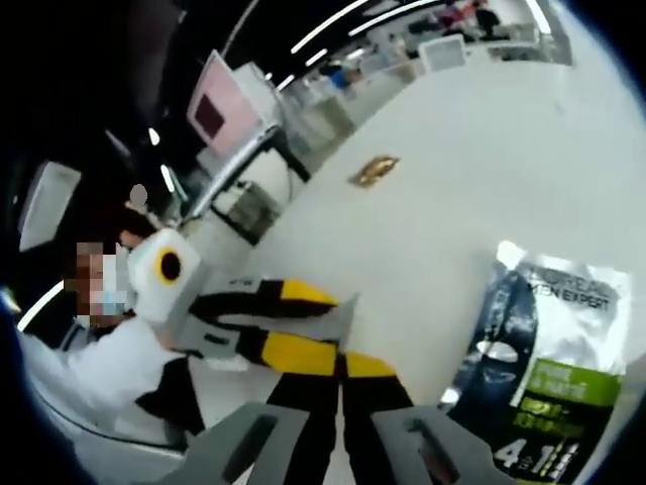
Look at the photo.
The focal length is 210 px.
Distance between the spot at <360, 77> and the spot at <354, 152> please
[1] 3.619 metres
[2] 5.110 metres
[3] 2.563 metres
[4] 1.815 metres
3
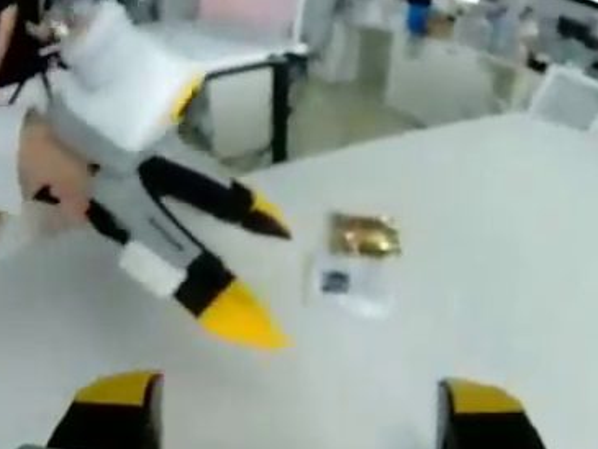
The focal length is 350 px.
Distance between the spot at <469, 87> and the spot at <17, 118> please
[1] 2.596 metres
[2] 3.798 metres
1
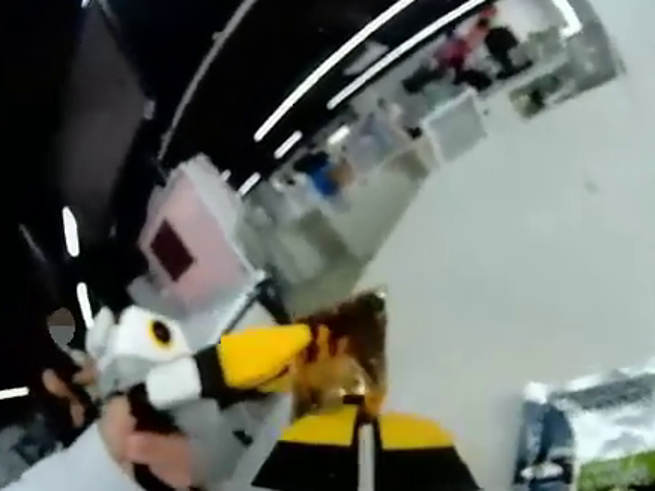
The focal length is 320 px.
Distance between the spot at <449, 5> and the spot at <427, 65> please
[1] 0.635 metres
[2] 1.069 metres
2
